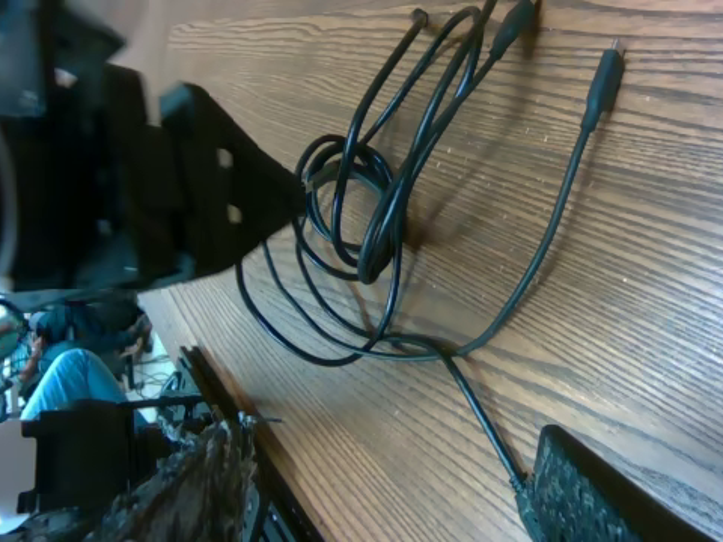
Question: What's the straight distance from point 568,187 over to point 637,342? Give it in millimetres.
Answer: 75 millimetres

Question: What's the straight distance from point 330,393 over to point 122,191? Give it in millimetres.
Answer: 246 millimetres

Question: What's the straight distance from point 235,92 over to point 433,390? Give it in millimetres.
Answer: 433 millimetres

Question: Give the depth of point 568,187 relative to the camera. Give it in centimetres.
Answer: 22 centimetres

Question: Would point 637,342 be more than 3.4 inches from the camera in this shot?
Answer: yes

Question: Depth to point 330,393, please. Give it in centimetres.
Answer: 36 centimetres

